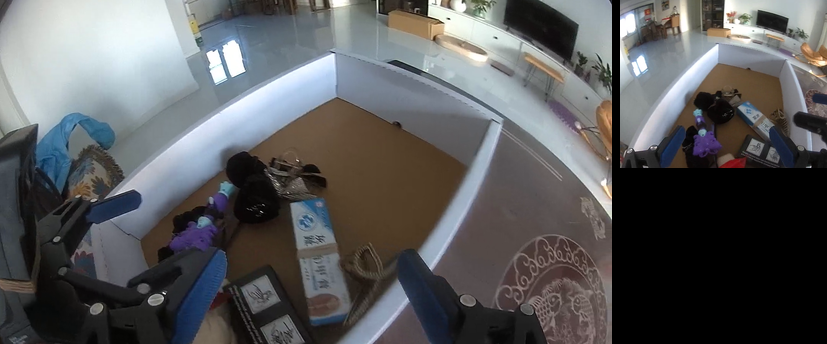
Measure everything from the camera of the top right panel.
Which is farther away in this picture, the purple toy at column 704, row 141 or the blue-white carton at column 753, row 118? The blue-white carton is more distant.
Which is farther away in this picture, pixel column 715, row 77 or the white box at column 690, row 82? Pixel column 715, row 77 is more distant.
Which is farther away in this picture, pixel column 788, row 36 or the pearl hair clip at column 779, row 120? Pixel column 788, row 36 is more distant.
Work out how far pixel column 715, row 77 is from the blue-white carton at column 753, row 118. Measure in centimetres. Straight line: 21.3 cm.
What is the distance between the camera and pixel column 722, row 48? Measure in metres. Depth: 0.401 m.
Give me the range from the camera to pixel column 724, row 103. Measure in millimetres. About 247 mm from the camera.
